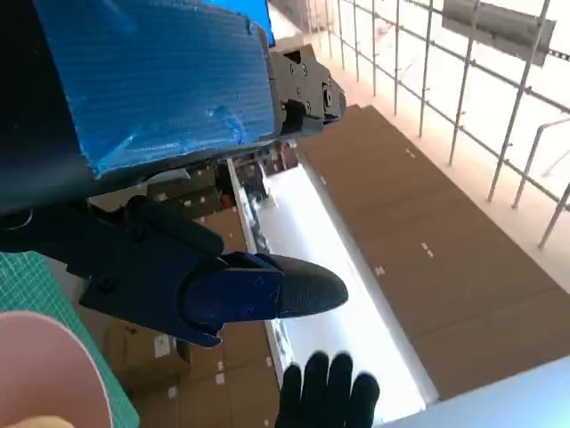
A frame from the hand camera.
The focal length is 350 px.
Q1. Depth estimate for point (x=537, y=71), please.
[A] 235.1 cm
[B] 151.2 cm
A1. A

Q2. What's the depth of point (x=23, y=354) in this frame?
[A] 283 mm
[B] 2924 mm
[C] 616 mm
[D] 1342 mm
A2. A

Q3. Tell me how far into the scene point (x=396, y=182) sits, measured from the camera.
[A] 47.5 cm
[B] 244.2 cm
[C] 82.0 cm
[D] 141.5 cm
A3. B

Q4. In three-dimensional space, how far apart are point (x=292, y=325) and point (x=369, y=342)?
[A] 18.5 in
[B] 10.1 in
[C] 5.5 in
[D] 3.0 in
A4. A

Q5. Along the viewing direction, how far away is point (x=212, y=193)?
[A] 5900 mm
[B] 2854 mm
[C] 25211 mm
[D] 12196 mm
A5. B

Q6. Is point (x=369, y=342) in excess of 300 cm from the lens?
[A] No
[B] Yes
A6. A

